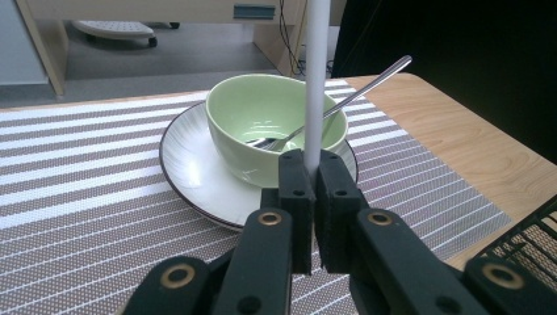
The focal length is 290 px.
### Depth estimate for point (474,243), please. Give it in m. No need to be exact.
0.27 metres

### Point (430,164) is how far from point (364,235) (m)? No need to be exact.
0.32 metres

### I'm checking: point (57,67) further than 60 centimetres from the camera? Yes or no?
Yes

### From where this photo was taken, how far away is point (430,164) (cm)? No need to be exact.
34 centimetres

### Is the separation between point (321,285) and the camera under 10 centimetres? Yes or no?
No

